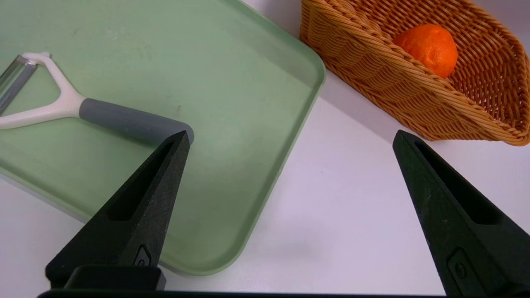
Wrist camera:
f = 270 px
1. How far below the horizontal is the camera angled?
About 60 deg
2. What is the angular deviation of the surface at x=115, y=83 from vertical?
About 90 deg
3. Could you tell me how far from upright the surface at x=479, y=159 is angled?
About 90 deg
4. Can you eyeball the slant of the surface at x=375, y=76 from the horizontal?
About 67 deg
